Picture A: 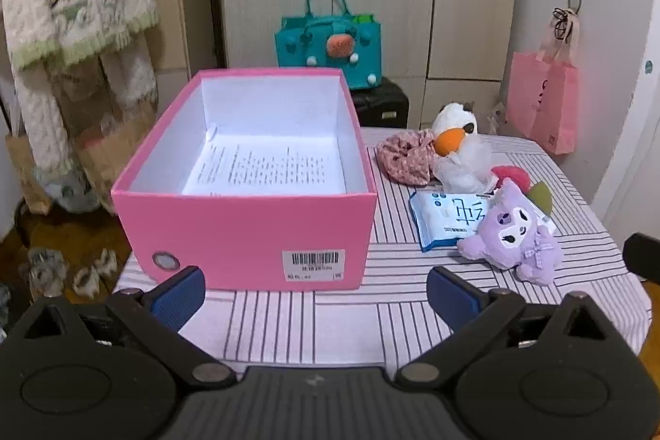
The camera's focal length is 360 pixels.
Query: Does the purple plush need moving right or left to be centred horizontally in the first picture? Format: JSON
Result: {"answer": "left"}
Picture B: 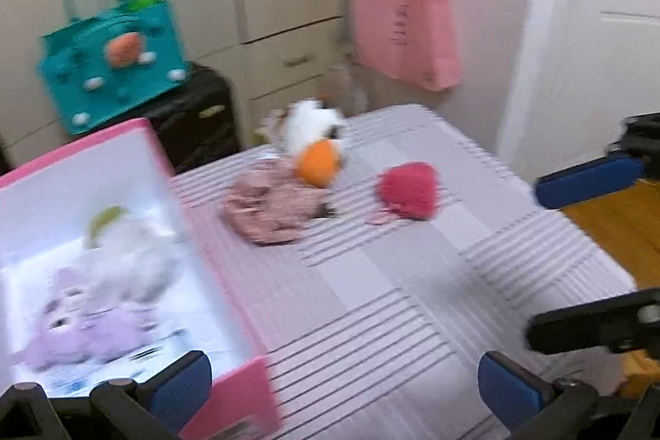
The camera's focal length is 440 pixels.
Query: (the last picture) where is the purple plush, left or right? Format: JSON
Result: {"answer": "left"}
